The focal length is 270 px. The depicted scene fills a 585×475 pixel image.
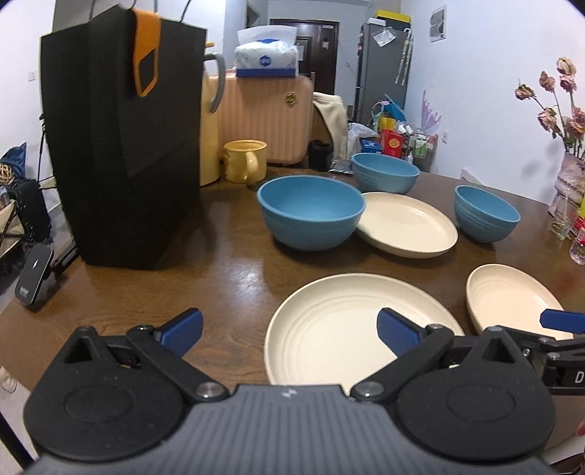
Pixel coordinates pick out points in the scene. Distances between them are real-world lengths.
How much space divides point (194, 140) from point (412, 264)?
421mm

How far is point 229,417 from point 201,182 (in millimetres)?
560

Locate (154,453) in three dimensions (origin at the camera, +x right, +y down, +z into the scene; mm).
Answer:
(-26, 40, 36)

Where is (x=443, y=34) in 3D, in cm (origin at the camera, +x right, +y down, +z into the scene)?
(129.7, -178.3, 152.9)

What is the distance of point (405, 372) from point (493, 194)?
58.9cm

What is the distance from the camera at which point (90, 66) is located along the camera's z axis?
0.596 ft

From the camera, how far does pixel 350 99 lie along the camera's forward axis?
4353 millimetres

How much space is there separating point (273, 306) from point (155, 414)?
0.256 meters

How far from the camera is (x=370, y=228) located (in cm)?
44.6

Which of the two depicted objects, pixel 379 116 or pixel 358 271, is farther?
pixel 379 116

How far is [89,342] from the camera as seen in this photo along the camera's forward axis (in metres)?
0.075

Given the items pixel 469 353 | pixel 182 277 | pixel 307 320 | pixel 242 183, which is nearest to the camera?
pixel 469 353

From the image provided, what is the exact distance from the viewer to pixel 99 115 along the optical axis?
214 millimetres

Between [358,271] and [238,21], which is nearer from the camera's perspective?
[358,271]

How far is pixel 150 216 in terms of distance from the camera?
325 millimetres

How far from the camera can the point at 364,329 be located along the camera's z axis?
26.4 centimetres

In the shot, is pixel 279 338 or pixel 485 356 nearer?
pixel 485 356

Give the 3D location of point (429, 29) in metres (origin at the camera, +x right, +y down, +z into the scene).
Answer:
(1.340, -2.079, 1.776)

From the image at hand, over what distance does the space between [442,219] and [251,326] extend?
388 millimetres

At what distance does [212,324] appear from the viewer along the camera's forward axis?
0.271m

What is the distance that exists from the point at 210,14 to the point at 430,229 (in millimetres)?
2943

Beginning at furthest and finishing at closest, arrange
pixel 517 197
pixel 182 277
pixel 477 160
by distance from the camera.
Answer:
pixel 477 160, pixel 517 197, pixel 182 277

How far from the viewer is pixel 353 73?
4.094 meters
